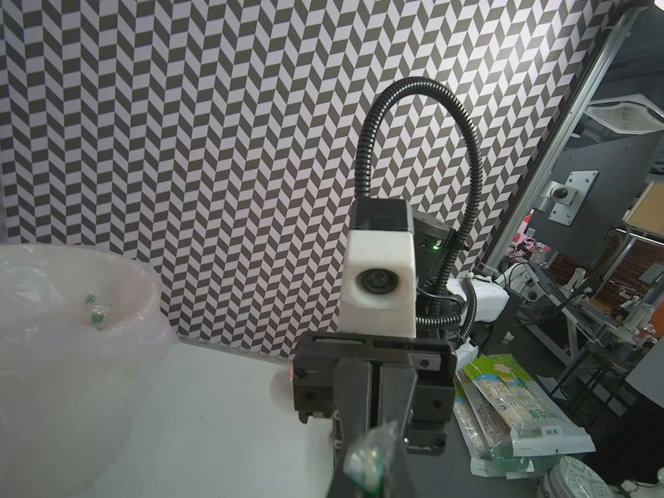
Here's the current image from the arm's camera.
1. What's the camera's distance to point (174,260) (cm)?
Approximately 63.6 centimeters
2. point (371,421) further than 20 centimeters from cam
Nope
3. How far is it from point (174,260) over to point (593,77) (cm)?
Approximately 90.8 centimeters
